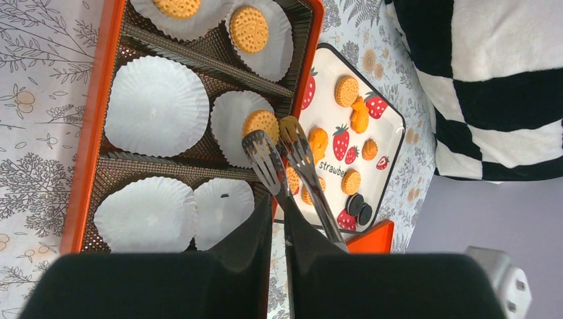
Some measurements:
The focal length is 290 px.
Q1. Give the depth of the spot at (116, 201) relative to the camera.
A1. It's 27.1 cm away.

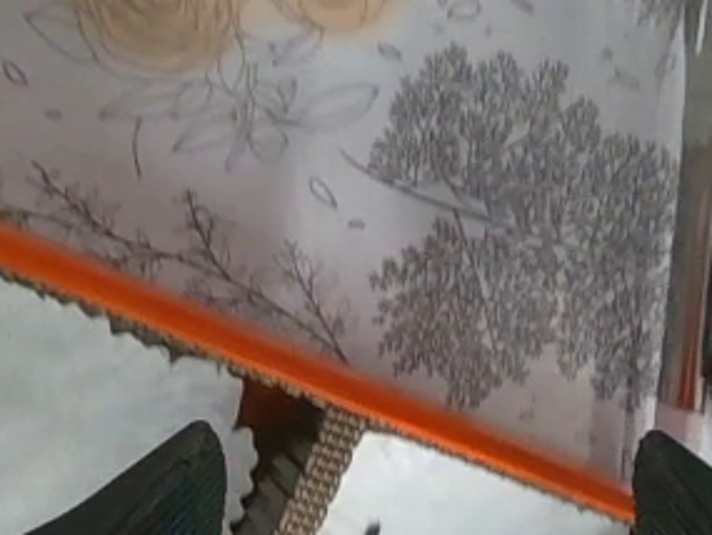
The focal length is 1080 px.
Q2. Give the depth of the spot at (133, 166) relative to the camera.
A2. It's 24.6 cm away.

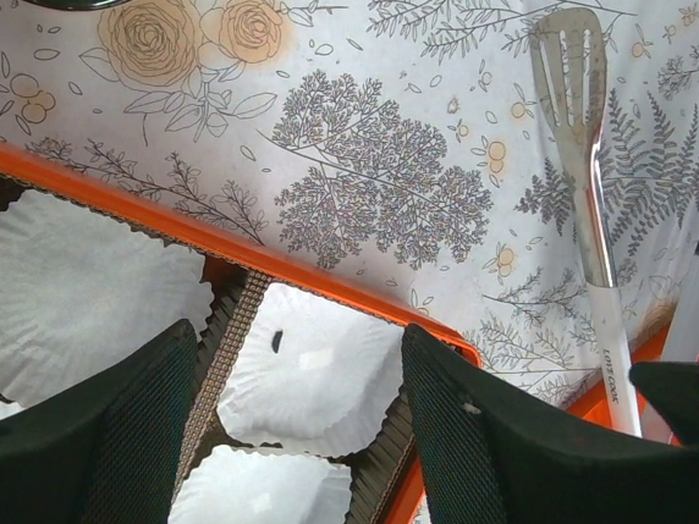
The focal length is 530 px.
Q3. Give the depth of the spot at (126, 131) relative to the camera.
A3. It's 20.5 cm away.

